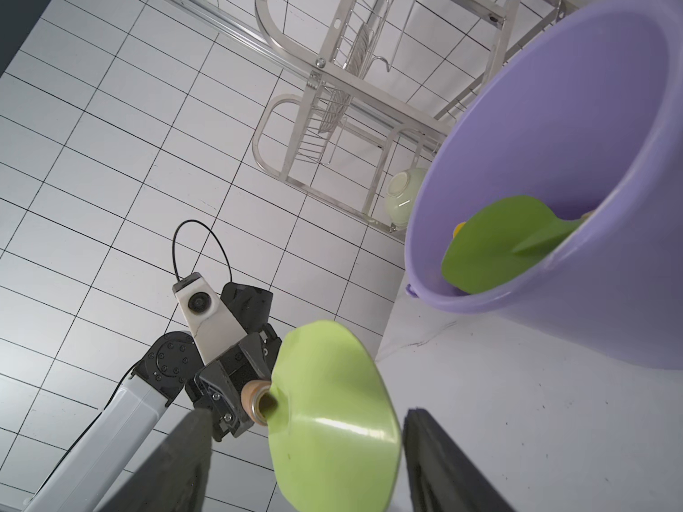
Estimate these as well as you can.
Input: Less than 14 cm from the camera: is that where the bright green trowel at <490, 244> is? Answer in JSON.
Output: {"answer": false}
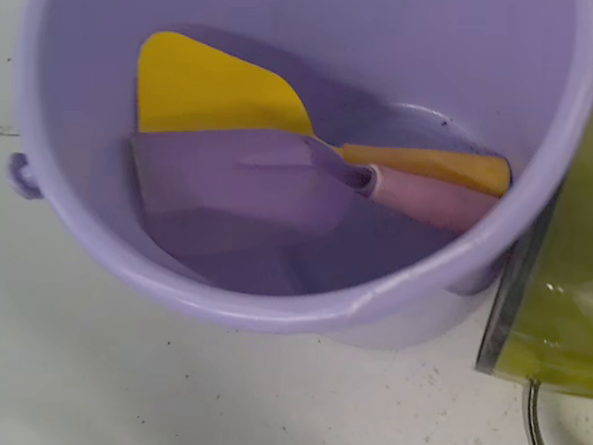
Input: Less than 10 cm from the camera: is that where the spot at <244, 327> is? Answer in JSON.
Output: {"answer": false}
